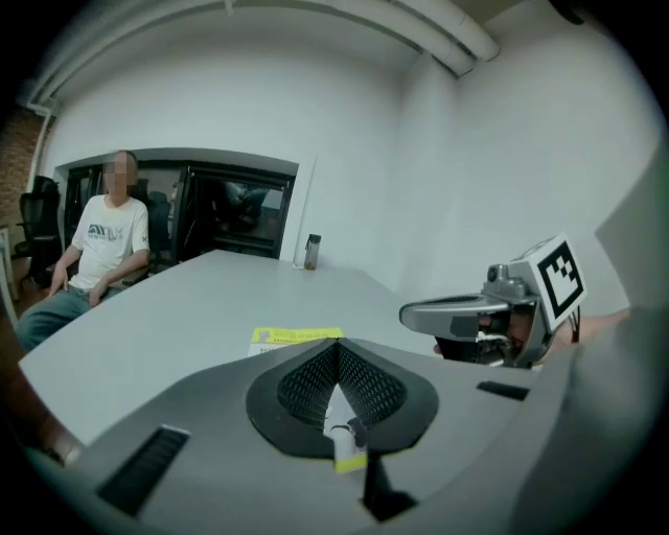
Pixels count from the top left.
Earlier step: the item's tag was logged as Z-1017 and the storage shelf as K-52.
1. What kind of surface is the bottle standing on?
A white tabletop
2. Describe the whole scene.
A large white table stands in a white-walled room with pipes along the ceiling and a dark-framed window behind. A person in a white T-shirt and jeans sits at the left, while a second gripper device with a black-and-white square marker is held at the right. A bottle stands towards the back of the table, and a yellow-and-white item lies near the gripper in front.
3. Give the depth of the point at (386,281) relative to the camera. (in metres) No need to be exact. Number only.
0.91
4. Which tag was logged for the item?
Z-1017
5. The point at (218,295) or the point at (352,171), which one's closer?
point at (218,295)
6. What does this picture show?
A wide-angle view over a gripper shows a white table with a flat yellow-and-white item and a bottle on it, and a seated person to the left.
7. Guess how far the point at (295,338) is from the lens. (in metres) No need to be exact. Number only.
0.30
